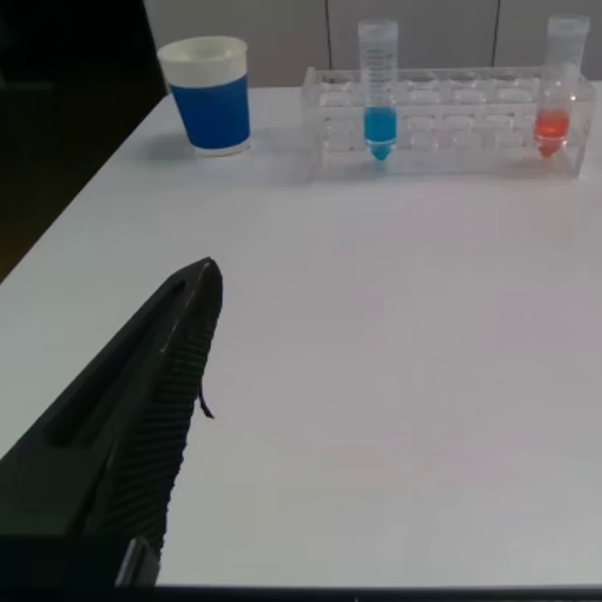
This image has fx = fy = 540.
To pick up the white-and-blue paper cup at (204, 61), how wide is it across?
6.4 centimeters.
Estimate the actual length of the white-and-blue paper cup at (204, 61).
10.8 centimeters.
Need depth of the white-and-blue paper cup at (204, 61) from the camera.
45.2 centimeters.
